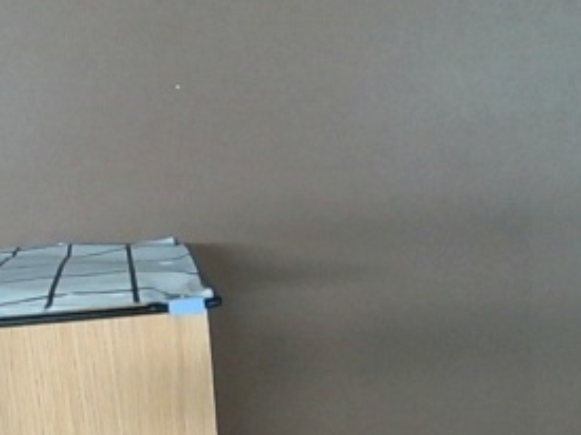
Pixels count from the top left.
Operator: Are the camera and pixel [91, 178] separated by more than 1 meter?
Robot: No.
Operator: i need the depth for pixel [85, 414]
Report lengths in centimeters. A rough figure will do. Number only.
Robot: 38
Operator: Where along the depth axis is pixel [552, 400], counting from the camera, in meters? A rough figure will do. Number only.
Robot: 0.63
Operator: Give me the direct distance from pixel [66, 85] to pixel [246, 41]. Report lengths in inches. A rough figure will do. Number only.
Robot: 5
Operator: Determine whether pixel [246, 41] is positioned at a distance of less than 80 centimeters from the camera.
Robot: Yes.
